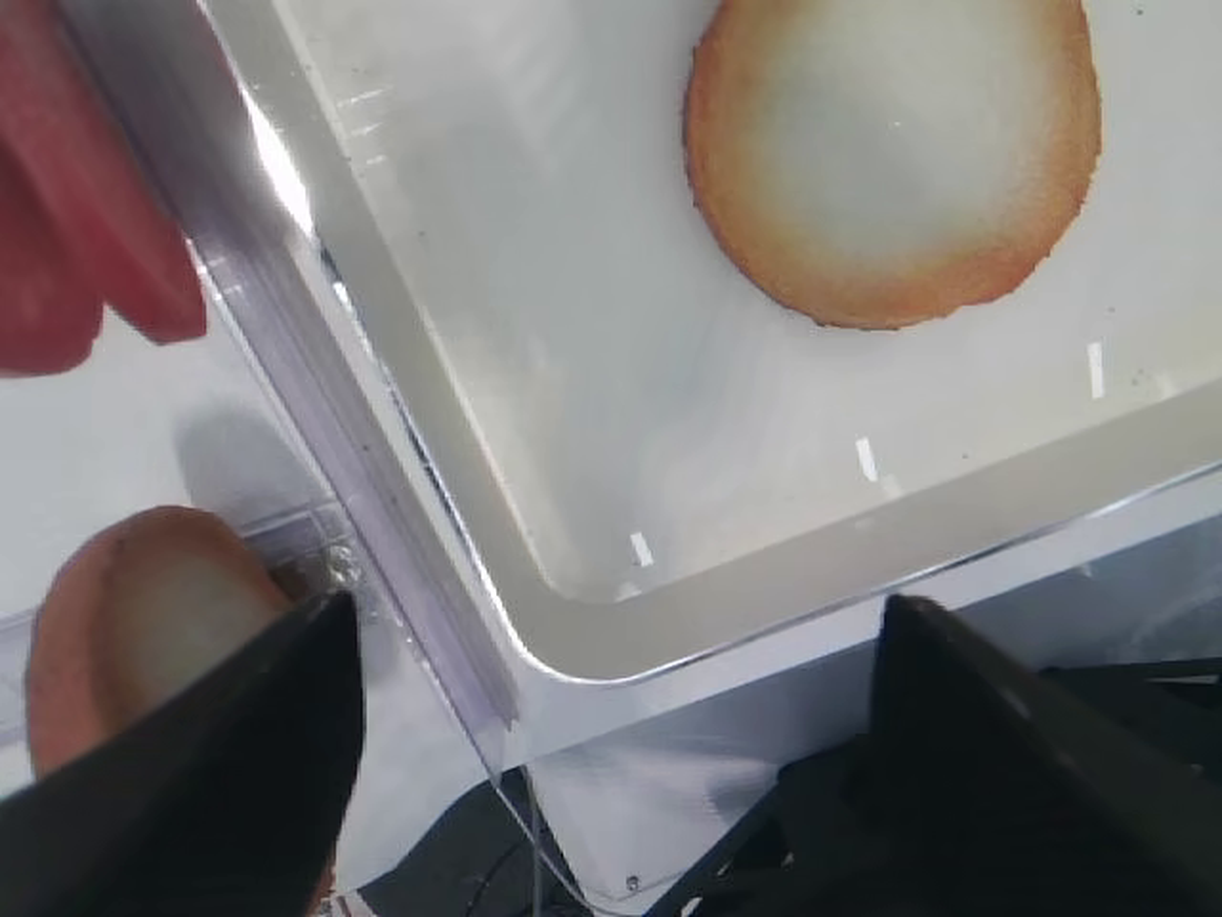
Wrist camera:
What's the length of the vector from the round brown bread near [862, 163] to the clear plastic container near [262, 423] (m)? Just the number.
0.158
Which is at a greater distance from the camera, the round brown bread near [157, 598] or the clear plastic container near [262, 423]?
clear plastic container
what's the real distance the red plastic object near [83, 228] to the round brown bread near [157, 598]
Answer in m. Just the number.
0.083
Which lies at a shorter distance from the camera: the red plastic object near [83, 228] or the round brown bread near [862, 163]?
red plastic object
